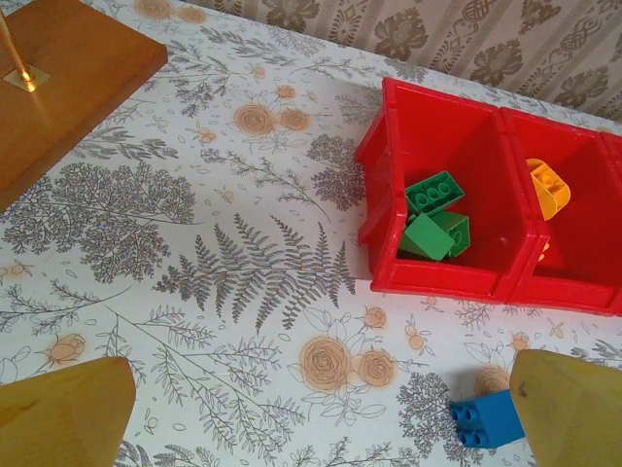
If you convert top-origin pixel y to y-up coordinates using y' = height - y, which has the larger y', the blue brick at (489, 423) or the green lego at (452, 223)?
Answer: the green lego
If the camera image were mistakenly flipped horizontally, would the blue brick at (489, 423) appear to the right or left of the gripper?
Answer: left
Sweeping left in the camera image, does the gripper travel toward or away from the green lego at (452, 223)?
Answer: away from
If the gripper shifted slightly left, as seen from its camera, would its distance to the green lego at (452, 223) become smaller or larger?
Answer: larger
